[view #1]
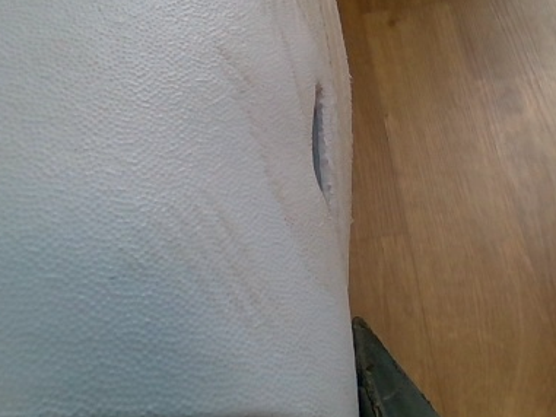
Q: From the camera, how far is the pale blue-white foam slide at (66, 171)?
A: It's 6.0 centimetres away.
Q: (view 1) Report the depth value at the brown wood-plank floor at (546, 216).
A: Approximately 53.7 centimetres.
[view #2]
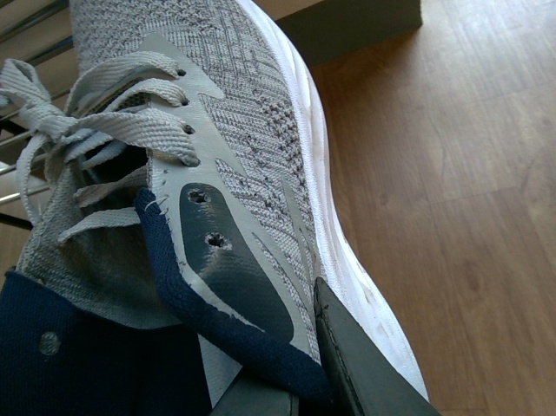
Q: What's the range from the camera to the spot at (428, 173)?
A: 52.7 centimetres.
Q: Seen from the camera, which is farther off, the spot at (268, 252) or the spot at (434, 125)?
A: The spot at (434, 125) is deeper.
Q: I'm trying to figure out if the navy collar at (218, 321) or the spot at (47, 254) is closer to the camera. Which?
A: Should be the navy collar at (218, 321).
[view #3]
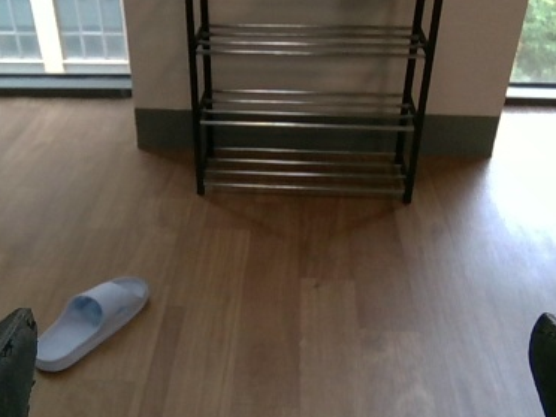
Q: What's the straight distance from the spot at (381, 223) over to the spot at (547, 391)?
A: It's about 116.3 centimetres.
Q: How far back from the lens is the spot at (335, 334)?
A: 98.5 centimetres or so.
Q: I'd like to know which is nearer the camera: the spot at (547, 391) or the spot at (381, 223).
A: Closer: the spot at (547, 391)
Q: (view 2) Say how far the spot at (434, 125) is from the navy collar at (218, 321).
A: ~57.0 centimetres
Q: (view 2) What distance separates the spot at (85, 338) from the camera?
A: Its depth is about 10.2 centimetres.
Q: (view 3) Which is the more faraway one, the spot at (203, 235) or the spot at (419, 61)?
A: The spot at (419, 61), by depth.
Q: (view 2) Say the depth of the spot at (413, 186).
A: 52.9 centimetres.
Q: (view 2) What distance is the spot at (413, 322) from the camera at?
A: Somewhere near 47.3 centimetres.
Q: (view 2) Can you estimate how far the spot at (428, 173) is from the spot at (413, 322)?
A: About 22.3 centimetres apart.
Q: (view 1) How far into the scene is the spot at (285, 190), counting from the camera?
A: About 7.4 centimetres from the camera.
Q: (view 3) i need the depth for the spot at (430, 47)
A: Estimated at 126.5 centimetres.
